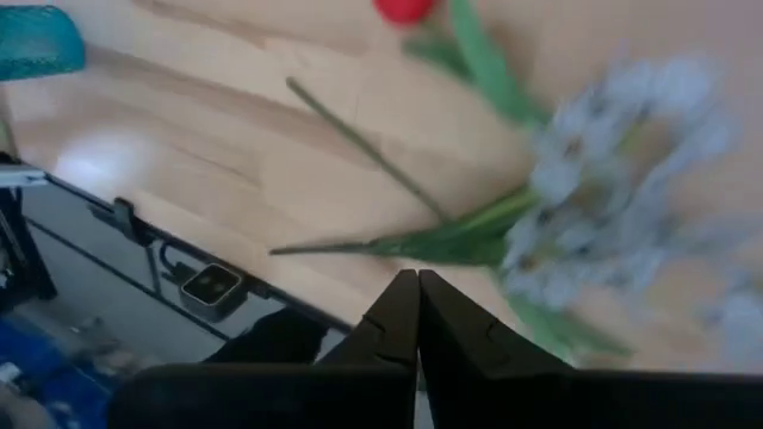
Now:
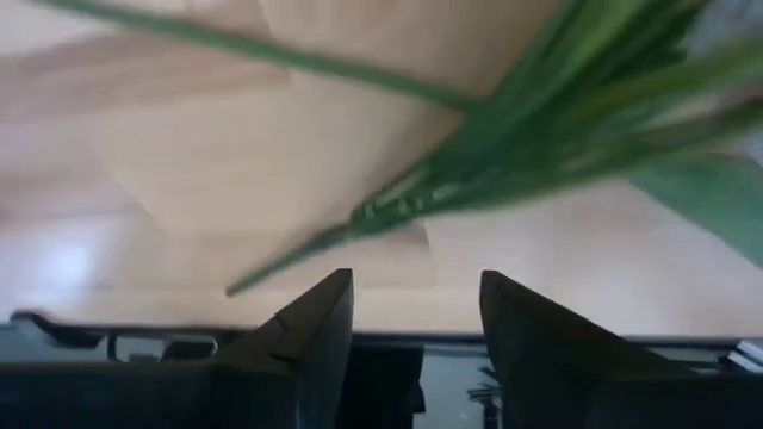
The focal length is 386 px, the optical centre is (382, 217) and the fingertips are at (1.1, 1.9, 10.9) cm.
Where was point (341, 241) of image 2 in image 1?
[358, 252]
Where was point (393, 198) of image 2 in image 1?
[394, 242]
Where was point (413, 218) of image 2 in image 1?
[399, 255]
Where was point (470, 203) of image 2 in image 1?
[427, 259]
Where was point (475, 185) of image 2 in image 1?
[429, 252]
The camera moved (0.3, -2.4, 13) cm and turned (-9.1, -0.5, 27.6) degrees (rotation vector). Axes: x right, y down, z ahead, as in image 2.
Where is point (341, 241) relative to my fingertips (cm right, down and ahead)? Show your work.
Same point in image 1: (358, 252)
Lens distortion: small
Without the rotation = (358, 252) rotated by (9.1, 0.5, -27.6) degrees = (366, 199)
Parallax in y = 199 - 241 = -42 px
Pixels from centre = 199 - 217 = -18 px
Depth = (focal length * move down - pixels from centre * move ahead) / parallax = (386 * (-2.4) - (-18) * 13) / (-42) = (-926.4 - (-234)) / (-42) = -692.4 / (-42) = 16.5 cm
Right of the camera = (x - centre x) * depth / focal length = (341 - 382) * 16.5 / 386 = -1.8 cm
Down from the camera = (y - centre y) * depth / focal length = (241 - 217) * 16.5 / 386 = 1.0 cm
From the fingertips = (right, down, depth) - fingertips = (-1.8, 1.0, 16.5) - (1.1, 1.9, 10.9) = (-2.9, -0.9, 5.6) cm
Is that point where the fingertips would close? no
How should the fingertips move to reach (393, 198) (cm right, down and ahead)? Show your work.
Same point in image 1: (394, 242)
Lens distortion: small
Without the rotation = (394, 242) rotated by (9.1, 0.5, -27.6) degrees = (393, 174)
Parallax in y = 174 - 198 = -24 px
Pixels from centre = 174 - 217 = -43 px
Depth = (focal length * move down - pixels from centre * move ahead) / parallax = (386 * (-2.4) - (-43) * 13) / (-24) = (-926.4 - (-559)) / (-24) = -367.4 / (-24) = 15.3 cm
Right of the camera = (x - centre x) * depth / focal length = (393 - 382) * 15.3 / 386 = 0.4 cm
Down from the camera = (y - centre y) * depth / focal length = (198 - 217) * 15.3 / 386 = -0.8 cm
From the fingertips = (right, down, depth) - fingertips = (0.4, -0.8, 15.3) - (1.1, 1.9, 10.9) = (-0.7, -2.7, 4.4) cm
Is that point where the fingertips would close? no
